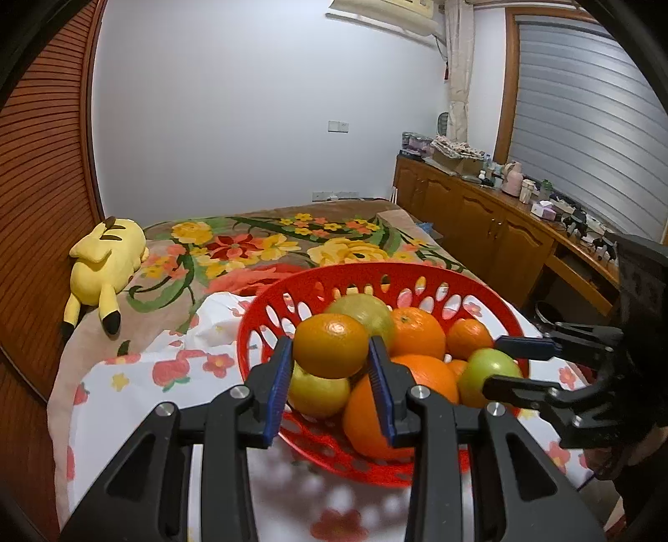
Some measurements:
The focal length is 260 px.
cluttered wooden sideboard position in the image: (492, 217)
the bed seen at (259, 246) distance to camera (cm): 101.1
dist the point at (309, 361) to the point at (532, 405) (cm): 13.4
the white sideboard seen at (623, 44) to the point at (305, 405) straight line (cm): Not in view
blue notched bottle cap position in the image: Not in this picture
